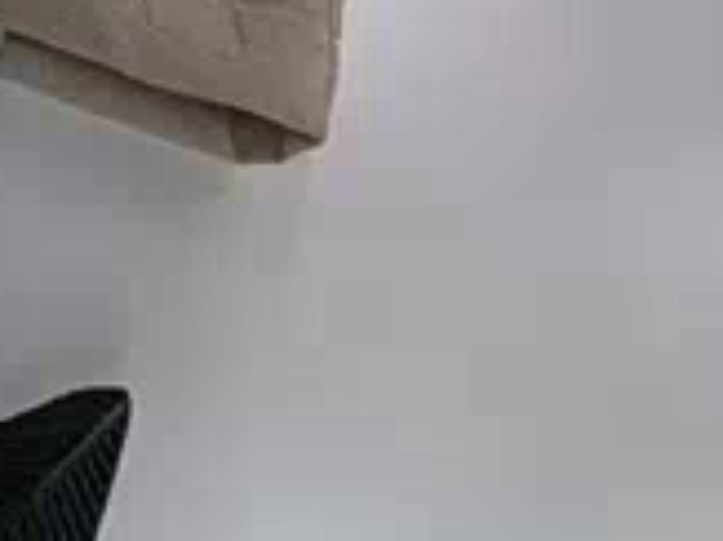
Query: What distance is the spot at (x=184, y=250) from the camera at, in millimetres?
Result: 280 millimetres
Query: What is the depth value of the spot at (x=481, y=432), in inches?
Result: 13.8 inches
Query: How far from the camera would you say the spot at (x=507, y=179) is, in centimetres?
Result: 37.9 centimetres
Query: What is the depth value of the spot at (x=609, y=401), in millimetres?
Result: 403 millimetres
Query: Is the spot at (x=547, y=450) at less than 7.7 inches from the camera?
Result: no
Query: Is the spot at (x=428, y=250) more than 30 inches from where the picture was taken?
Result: no
